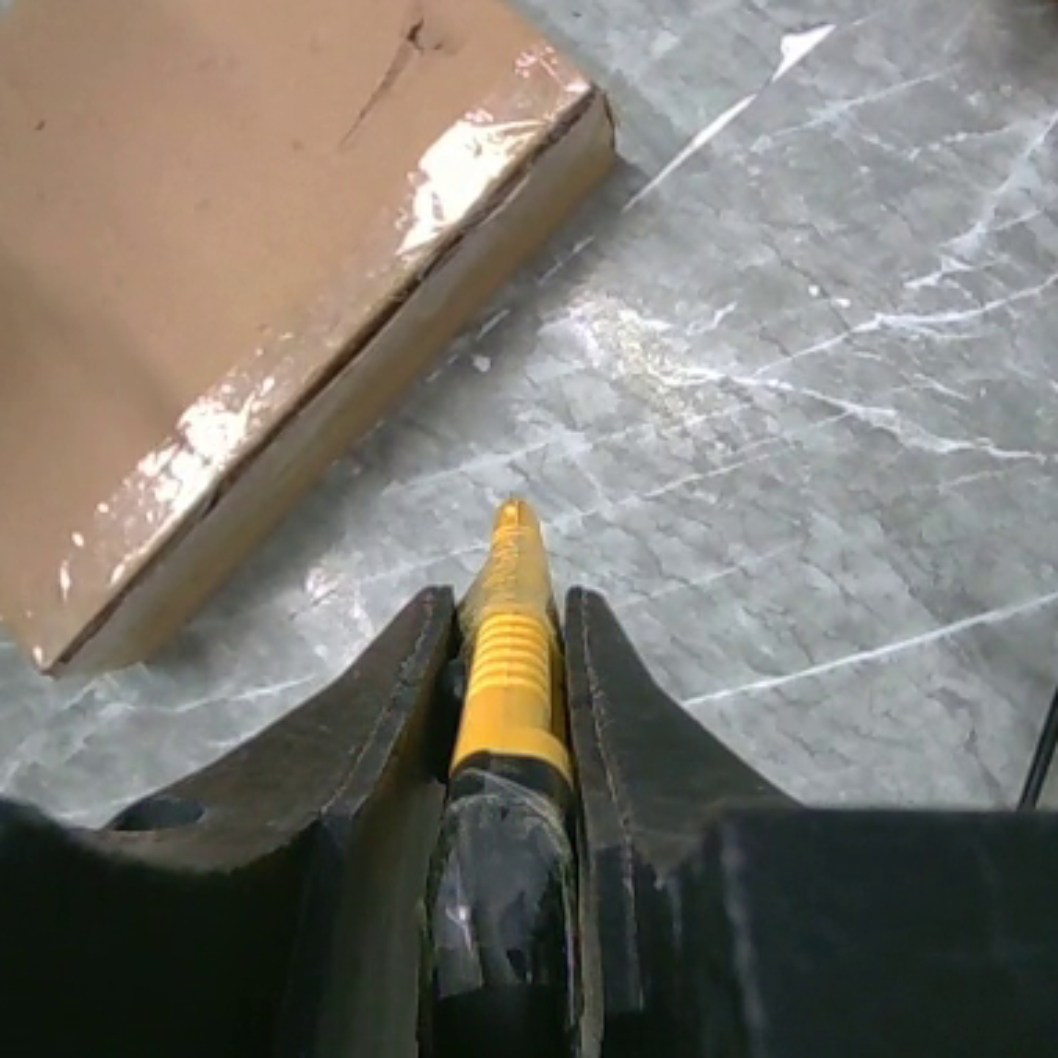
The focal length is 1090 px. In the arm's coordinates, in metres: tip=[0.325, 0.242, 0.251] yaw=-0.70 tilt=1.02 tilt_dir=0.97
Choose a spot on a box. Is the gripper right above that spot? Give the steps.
Box: pixel (258, 142)
Going straight down, the gripper lands at: (507, 616)
Offset right in the picture: about -0.121 m
Offset up in the picture: about 0.157 m
Picture right, in the arm's axes = (cos(yaw), sin(yaw)) = (cos(-0.70), sin(-0.70)) = (0.765, -0.644)
Picture up, in the arm's axes = (-sin(yaw), cos(yaw)) = (0.644, 0.765)
Move = offset right * picture right + offset up * picture up = -0.121 * (0.765, -0.644) + 0.157 * (0.644, 0.765) = (0.009, 0.198) m
Target = tip + move = (0.325, 0.242) + (0.009, 0.198) = (0.334, 0.440) m
Distance to move = sqrt(0.009^2 + 0.198^2) = 0.198 m
Lined up (within 0.02 m)? 0.198 >= 0.02, so no
